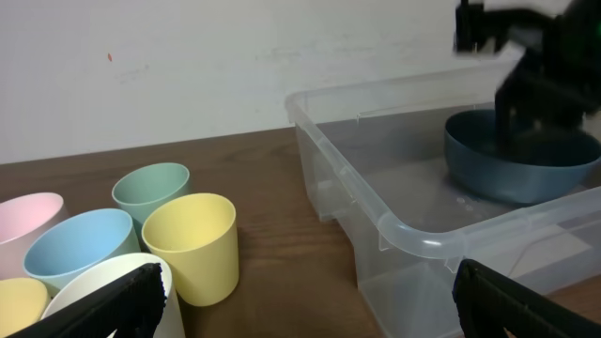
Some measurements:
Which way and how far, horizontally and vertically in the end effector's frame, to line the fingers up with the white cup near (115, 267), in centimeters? Left by 13.9 centimeters, down by 9.2 centimeters.
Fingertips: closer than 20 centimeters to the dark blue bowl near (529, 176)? No.
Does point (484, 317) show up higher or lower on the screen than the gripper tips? Lower.
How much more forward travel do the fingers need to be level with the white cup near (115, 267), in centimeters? 9.9 centimeters.
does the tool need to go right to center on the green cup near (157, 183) No.
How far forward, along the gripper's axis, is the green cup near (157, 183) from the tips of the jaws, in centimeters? 23.1 centimeters.
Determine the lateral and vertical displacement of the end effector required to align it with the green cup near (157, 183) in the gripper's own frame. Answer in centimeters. Left by 16.5 centimeters, down by 9.3 centimeters.
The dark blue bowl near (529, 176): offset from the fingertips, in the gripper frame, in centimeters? Right by 23.5 centimeters, down by 7.2 centimeters, forward by 20.8 centimeters.
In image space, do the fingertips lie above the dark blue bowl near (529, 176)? No.
